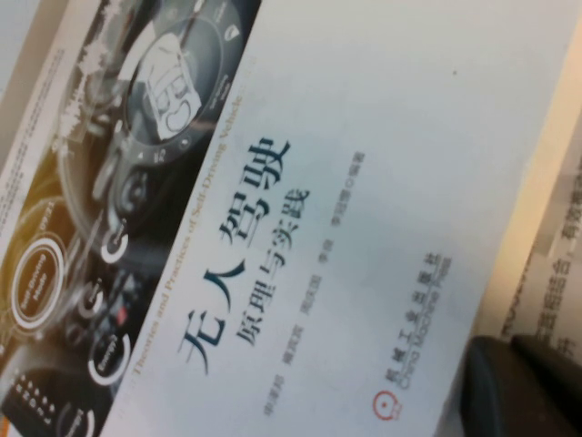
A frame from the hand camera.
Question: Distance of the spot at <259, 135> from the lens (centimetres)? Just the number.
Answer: 18.0

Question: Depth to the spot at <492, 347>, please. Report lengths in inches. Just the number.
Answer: 4.3

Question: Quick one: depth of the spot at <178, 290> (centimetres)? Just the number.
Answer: 18.8

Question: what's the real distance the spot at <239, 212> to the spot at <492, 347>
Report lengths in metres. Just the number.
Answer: 0.094

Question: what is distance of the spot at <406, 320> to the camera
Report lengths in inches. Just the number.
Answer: 5.5

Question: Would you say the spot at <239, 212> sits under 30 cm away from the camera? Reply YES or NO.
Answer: YES.

